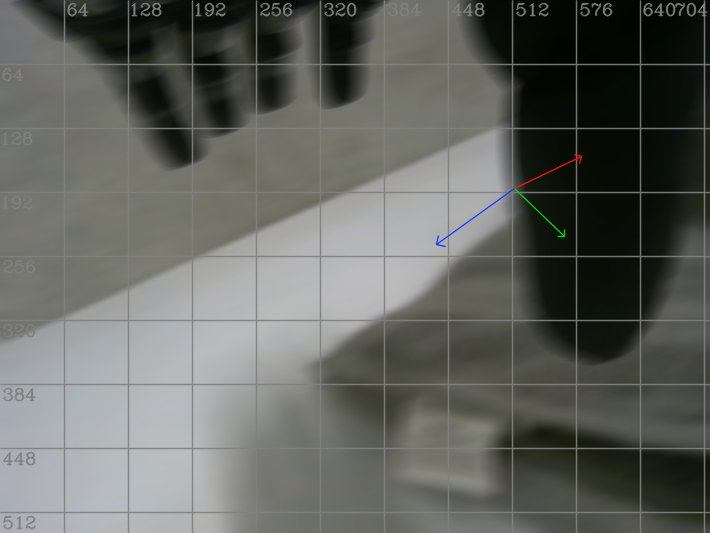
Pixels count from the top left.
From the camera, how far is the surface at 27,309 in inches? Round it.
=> That's 23 inches.
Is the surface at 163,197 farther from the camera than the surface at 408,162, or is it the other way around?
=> The surface at 408,162 is the more distant one.
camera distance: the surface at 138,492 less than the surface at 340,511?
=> no
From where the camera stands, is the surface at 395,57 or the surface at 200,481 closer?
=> It's the surface at 200,481.
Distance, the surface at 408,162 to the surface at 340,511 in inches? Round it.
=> That's roughly 24 inches.
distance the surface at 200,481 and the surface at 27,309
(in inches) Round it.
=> They're about 16 inches apart.
